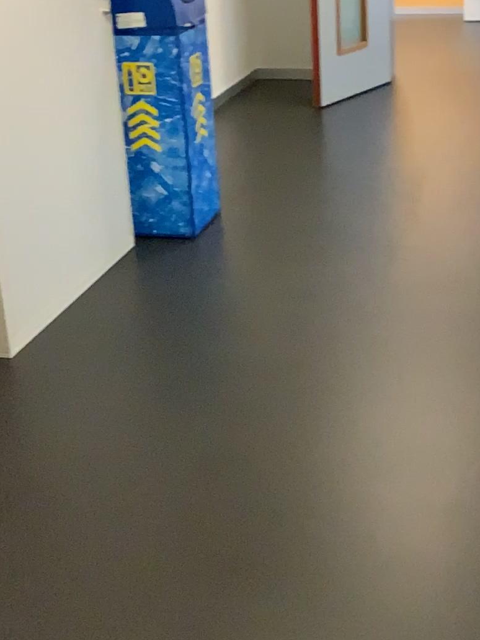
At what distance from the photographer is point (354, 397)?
9.31 feet

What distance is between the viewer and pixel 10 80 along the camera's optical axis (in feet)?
9.95

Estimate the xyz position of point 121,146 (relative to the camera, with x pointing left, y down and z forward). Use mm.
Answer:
(478, -702, 3975)

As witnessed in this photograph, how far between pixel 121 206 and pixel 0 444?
4.72ft

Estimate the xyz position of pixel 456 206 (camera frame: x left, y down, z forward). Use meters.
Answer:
(-0.95, -0.49, 4.23)

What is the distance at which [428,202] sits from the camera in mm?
4313

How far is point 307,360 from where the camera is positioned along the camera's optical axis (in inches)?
121

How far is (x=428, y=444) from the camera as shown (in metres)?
2.60

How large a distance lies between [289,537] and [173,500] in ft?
1.07

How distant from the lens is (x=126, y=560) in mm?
2269

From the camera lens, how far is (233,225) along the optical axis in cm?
420

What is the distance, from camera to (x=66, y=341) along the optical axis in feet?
10.8

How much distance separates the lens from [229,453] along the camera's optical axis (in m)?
2.63

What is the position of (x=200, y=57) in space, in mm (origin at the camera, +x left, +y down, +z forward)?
(163, -1071, 3972)
